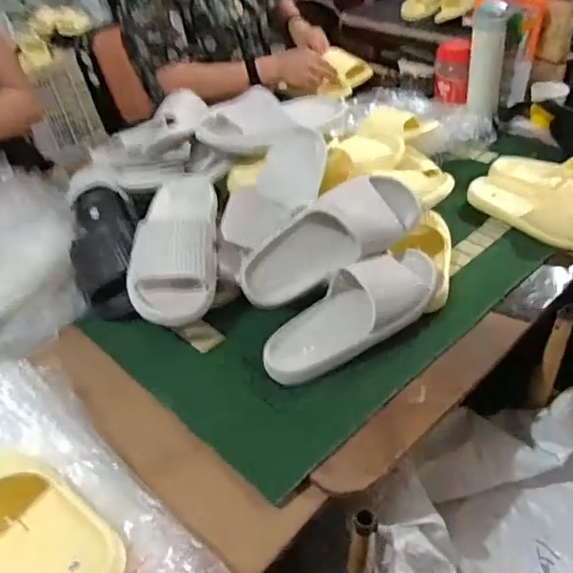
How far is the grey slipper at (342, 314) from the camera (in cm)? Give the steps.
Edges: (263, 364), (433, 263)
Real size across the line of sight: about 24.8 cm
Size in pixels = sqrt((433 - 263)^2 + (364 - 263)^2) = 198 px
Focal length: about 560 px
Distance from the camera = focal length * real size / size in pixels = 560 * 24.8 / 198 = 70.1 cm
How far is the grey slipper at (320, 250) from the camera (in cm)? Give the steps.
Edges: (240, 285), (411, 191)
Real size across the line of sight: about 26.5 cm
Size in pixels = sqrt((411 - 240)^2 + (285 - 191)^2) = 195 px
Distance from the camera = focal length * real size / size in pixels = 560 * 26.5 / 195 = 76.1 cm
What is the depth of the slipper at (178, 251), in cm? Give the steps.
Edges: (172, 179), (172, 328)
Real size across the line of sight: about 20.3 cm
Size in pixels = 328 - 179 = 149 px
Distance from the camera = focal length * real size / size in pixels = 560 * 20.3 / 149 = 76.3 cm
